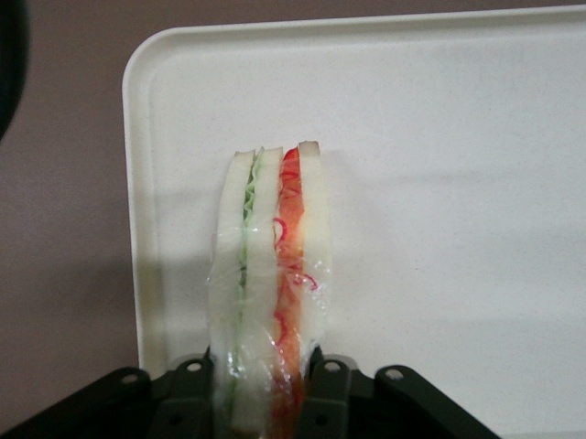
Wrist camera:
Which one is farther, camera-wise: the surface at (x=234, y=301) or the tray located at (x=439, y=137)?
The tray located at (x=439, y=137) lies farther out.
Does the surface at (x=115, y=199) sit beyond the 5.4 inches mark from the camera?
Yes.
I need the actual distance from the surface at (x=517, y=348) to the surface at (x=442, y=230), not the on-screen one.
Estimated: 3 inches.
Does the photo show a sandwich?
Yes.
